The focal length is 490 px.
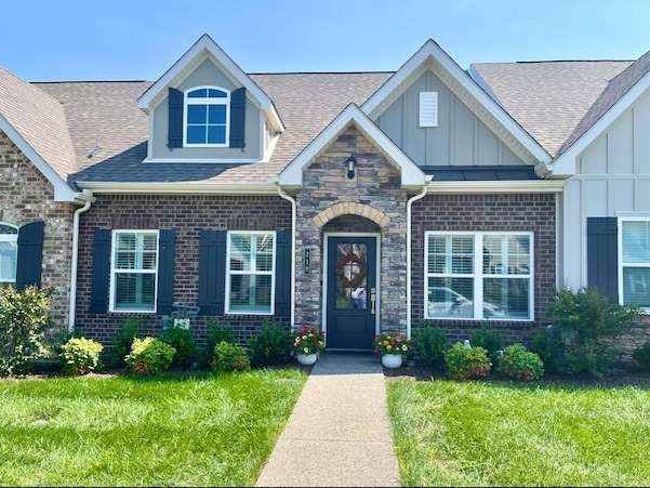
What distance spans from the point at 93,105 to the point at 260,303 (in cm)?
776

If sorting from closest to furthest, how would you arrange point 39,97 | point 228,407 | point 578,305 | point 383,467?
point 383,467
point 228,407
point 578,305
point 39,97

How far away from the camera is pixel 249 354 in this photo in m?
8.81

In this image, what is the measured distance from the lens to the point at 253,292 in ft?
31.4

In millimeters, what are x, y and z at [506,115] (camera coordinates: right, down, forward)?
(3461, -2452, 9309)

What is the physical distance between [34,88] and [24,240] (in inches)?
209

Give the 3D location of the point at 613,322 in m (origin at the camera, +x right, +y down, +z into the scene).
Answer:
(4.80, 1.31, 8.13)

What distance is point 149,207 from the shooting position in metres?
9.65

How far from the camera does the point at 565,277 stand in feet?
29.5

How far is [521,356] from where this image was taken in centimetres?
789

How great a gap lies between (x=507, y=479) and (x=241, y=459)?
243 cm

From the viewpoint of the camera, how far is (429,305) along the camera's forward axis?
940 centimetres

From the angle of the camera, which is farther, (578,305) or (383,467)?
(578,305)

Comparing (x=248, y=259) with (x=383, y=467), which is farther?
(x=248, y=259)

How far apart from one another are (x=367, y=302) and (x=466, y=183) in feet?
9.96

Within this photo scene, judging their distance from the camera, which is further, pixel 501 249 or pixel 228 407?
pixel 501 249

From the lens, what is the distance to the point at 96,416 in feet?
19.5

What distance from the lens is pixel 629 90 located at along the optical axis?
28.7ft

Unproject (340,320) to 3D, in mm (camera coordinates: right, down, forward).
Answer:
(307, 1563, 9910)

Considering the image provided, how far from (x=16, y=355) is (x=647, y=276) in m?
11.3

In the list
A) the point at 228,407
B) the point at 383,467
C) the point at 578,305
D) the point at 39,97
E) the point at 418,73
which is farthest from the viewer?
the point at 39,97

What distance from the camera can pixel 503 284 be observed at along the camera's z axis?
932 cm

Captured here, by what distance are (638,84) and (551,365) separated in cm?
522
